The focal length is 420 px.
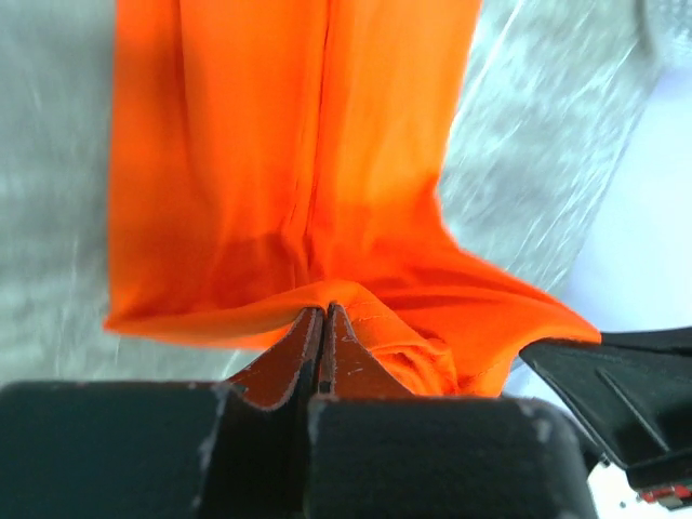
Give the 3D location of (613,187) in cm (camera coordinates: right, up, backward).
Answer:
(39.6, 11.0, -61.6)

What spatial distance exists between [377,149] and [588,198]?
44.1 centimetres

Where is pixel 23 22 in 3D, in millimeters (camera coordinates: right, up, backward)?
(-96, 72, -125)

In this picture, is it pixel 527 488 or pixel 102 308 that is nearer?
pixel 527 488

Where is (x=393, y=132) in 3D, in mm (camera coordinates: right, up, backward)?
(28, 76, -246)

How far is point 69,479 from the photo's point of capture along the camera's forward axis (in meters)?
0.030

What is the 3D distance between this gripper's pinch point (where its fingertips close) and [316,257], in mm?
86

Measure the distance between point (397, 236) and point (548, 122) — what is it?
8.78 inches

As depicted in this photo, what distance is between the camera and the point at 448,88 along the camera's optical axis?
263 mm

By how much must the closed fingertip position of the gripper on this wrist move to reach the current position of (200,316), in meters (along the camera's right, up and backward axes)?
(-0.058, -0.006, -0.037)

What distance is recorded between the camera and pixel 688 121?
551 mm

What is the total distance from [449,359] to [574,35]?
1.041 ft

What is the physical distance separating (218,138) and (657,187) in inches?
25.11

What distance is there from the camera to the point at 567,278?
0.654 metres

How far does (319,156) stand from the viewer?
21.7 cm

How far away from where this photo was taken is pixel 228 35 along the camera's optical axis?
16.3 cm

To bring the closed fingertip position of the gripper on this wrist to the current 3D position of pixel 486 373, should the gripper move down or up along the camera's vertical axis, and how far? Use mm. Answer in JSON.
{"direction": "down", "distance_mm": 33}

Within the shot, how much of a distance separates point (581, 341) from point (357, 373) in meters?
0.163

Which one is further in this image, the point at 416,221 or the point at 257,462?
the point at 416,221

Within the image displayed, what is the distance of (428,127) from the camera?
0.266 m

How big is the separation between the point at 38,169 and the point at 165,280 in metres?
0.066

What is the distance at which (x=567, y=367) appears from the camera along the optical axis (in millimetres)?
206

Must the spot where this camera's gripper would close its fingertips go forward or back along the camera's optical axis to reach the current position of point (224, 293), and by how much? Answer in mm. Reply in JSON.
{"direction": "forward", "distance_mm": 58}

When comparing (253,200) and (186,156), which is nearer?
(186,156)

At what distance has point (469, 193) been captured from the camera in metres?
0.343

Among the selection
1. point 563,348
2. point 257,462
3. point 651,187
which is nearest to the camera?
point 257,462

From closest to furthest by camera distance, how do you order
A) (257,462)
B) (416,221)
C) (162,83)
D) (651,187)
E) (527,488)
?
1. (527,488)
2. (257,462)
3. (162,83)
4. (416,221)
5. (651,187)
